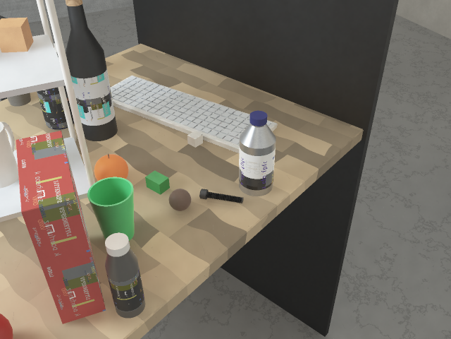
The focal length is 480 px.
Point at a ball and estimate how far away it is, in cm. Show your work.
Position in the image: (180, 199)
Opposite edges: (180, 188), (180, 210)
Size in pixels = 210 - 188 = 22 px
Physical size: about 3.8 cm
Distance from the camera = focal length * physical size / size in pixels = 480 * 3.8 / 22 = 82.9 cm
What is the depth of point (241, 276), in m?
1.70
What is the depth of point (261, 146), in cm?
81.6
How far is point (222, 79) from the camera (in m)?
1.25
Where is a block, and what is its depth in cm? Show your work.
Position in the image: (15, 34)
Opposite edges: (15, 17), (17, 51)
Size in pixels = sqrt((17 - 15)^2 + (51 - 17)^2) = 34 px
Physical size: about 5.8 cm
Distance from the camera = focal length * physical size / size in pixels = 480 * 5.8 / 34 = 81.9 cm
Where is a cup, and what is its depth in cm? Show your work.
Position in the image: (116, 212)
Opposite edges: (93, 209), (133, 208)
Size in pixels = sqrt((133 - 93)^2 + (209 - 208)^2) = 40 px
Physical size: about 6.2 cm
Distance from the camera = focal length * physical size / size in pixels = 480 * 6.2 / 40 = 74.4 cm
